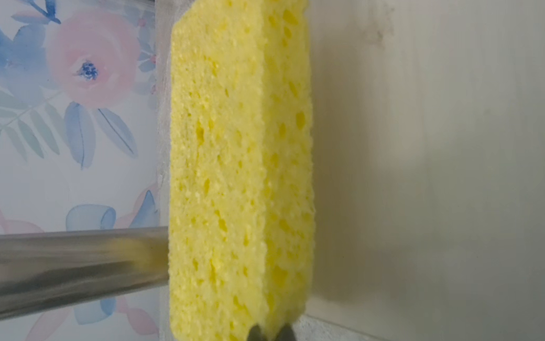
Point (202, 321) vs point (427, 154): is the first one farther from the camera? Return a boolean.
True
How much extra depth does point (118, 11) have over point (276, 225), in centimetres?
Just about 44.7 centimeters.
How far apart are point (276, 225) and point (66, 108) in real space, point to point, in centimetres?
Straight line: 49.4 centimeters.
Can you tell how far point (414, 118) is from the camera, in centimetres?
9.9 centimeters from the camera.
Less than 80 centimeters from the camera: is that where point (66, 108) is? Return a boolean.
True
